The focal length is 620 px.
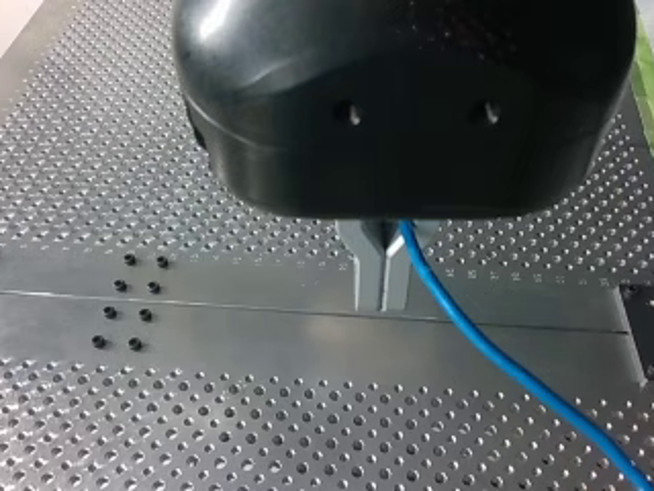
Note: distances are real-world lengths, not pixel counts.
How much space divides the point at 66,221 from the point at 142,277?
11.0 centimetres

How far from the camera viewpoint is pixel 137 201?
0.632m

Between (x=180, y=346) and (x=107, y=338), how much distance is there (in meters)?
0.063

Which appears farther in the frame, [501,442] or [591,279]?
[591,279]

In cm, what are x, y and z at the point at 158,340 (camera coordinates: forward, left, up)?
(51.9, 14.1, -8.0)

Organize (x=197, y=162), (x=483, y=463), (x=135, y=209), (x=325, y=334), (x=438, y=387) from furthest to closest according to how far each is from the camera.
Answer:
(x=197, y=162), (x=135, y=209), (x=325, y=334), (x=438, y=387), (x=483, y=463)

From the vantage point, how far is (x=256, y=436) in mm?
464

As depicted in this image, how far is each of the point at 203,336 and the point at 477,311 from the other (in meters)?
0.238

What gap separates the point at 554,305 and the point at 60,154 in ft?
1.734

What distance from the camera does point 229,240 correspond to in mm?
597

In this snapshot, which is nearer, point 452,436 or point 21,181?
point 452,436

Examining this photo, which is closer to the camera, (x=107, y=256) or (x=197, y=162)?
(x=107, y=256)

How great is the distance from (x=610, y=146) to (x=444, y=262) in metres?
0.270

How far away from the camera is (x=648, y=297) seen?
0.550 metres

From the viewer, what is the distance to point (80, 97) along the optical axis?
2.454 ft

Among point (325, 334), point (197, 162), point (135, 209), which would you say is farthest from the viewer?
point (197, 162)

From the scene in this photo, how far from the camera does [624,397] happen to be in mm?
487

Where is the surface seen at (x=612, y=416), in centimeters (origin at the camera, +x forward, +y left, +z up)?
(47.6, -22.1, -13.2)

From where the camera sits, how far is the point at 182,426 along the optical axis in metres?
0.469

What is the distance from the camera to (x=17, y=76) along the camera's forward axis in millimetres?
774

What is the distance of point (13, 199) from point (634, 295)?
0.601 metres

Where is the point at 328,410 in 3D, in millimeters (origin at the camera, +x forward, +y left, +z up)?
(478, -1, -128)

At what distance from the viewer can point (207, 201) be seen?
0.633 metres
